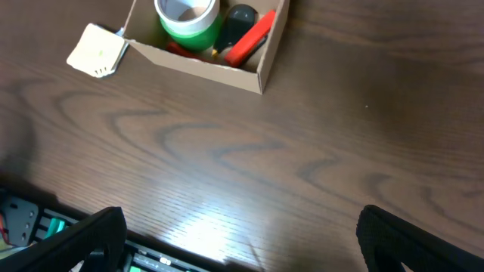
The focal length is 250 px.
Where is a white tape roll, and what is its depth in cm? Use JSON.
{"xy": [180, 26], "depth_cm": 30.9}
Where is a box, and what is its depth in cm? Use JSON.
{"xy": [147, 37], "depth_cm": 36.2}
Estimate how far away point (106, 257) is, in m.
0.08
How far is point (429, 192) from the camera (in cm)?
34.2
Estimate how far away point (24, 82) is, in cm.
44.5
